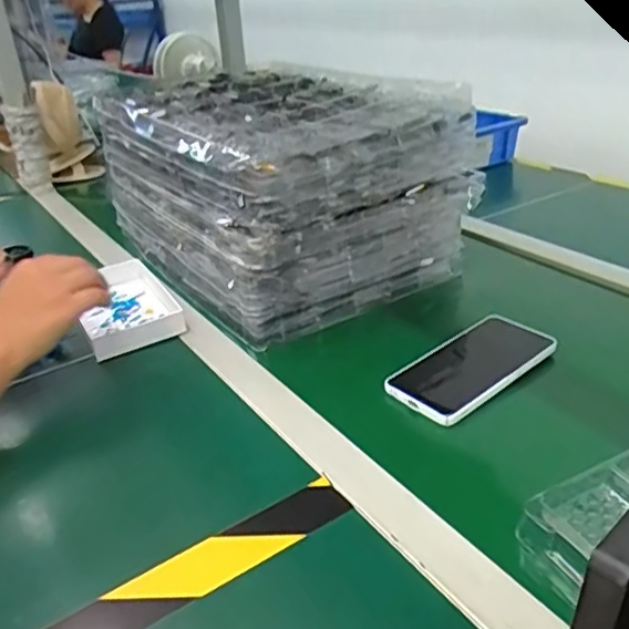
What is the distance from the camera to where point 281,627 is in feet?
1.252

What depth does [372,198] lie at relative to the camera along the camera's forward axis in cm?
72.3

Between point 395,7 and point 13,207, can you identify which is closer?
point 13,207

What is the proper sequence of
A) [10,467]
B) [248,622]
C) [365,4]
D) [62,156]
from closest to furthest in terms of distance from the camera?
[248,622] < [10,467] < [62,156] < [365,4]

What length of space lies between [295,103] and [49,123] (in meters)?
0.640

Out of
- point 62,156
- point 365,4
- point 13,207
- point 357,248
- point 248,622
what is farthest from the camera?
point 365,4

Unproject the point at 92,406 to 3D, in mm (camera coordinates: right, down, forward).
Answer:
(-224, 93, 644)

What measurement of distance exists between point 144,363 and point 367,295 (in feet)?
0.850

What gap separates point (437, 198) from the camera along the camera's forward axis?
2.412 feet

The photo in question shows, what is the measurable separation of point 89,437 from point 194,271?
242 millimetres

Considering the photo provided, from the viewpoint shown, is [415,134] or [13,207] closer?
[415,134]

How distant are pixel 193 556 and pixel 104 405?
0.265 metres

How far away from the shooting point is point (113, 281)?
2.642 ft

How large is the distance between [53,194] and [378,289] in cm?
77.1

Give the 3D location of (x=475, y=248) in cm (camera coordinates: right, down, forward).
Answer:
(20.1, -8.2, 79.7)

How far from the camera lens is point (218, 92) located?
0.943 m

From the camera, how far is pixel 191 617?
38.6 centimetres

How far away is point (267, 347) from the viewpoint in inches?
26.78

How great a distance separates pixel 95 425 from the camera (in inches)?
24.94

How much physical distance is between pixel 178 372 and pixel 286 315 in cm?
12.7

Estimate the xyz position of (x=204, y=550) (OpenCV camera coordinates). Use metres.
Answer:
(-0.074, 0.158, 0.427)

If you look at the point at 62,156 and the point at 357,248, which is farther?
the point at 62,156

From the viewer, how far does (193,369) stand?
0.656m
